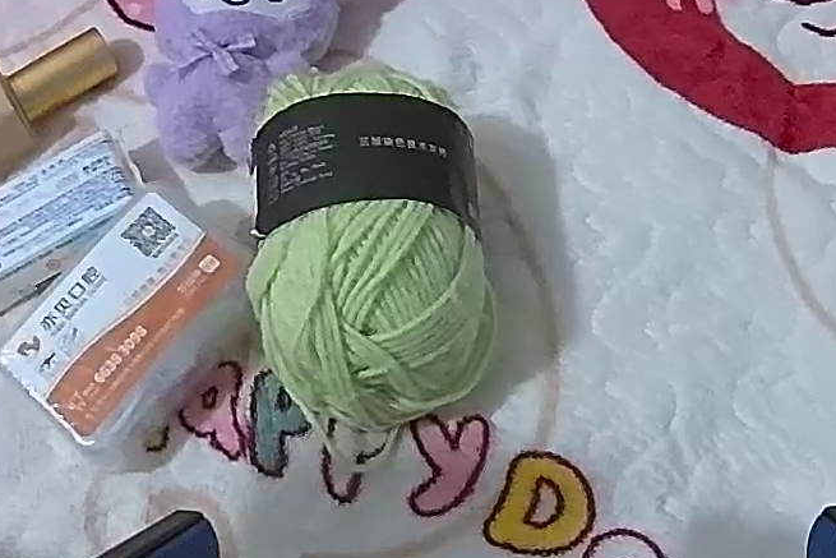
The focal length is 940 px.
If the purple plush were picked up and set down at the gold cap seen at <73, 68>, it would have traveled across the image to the left.
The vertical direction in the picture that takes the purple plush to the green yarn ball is down.
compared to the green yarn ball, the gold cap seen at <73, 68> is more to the left in this shot.
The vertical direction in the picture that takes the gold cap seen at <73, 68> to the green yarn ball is down.
